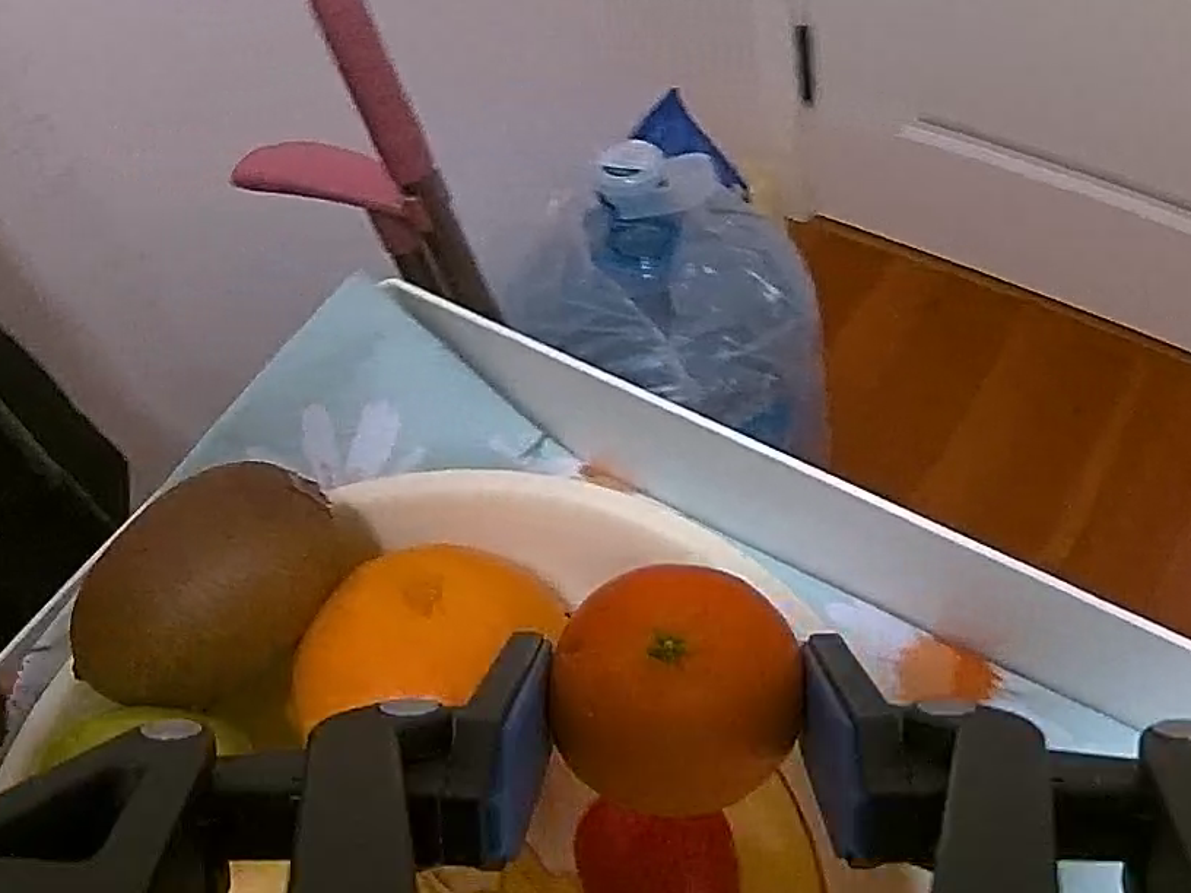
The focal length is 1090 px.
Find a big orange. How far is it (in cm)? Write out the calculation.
Position in the image: (421, 620)
Edge pixels: (294, 653), (559, 600)
Apparent span = √((559 − 294)² + (653 − 600)²) = 270 px
Physical span ≈ 5.4 cm
Distance = focal length × physical span / apparent span = 1090 × 5.4 / 270 = 21.8 cm
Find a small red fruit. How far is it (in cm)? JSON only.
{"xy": [664, 877], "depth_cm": 18.3}
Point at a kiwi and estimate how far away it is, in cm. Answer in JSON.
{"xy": [218, 574], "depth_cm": 19.7}
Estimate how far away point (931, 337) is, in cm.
130.4
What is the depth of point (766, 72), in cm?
130.9
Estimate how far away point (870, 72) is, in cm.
123.6
